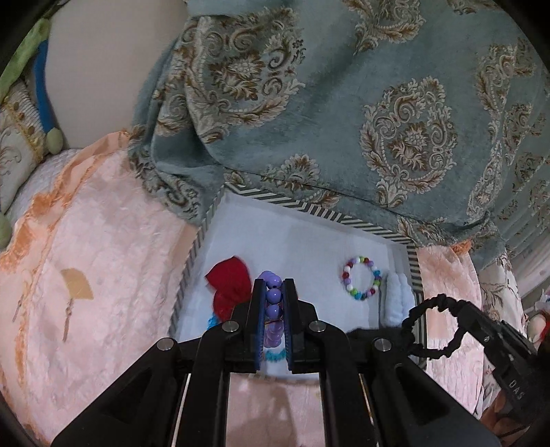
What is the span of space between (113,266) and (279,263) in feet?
0.73

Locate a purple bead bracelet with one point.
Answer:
(273,296)

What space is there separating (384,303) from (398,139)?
0.26 m

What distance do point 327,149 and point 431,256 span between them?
0.952ft

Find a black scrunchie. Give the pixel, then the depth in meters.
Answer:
(431, 327), 0.263 meters

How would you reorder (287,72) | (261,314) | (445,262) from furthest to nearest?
(445,262) → (287,72) → (261,314)

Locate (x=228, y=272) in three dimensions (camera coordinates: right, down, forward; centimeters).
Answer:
(-5.1, 4.6, 22.4)

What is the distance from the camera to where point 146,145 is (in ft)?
0.89

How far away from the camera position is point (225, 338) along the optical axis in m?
0.07

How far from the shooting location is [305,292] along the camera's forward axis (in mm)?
256

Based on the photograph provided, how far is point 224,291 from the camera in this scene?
0.21 metres

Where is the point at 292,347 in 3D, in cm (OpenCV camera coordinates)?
(0.7, 4.5, 7.3)

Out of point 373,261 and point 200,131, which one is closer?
point 200,131

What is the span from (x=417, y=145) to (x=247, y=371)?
0.39 m

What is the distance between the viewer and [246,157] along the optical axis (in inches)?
12.00

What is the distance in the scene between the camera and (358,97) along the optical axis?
25.1 centimetres

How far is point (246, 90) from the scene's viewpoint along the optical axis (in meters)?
0.26

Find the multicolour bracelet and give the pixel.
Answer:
(362, 278)

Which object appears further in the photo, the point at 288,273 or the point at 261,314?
the point at 288,273

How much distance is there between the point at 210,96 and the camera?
235mm

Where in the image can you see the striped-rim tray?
[309,209]
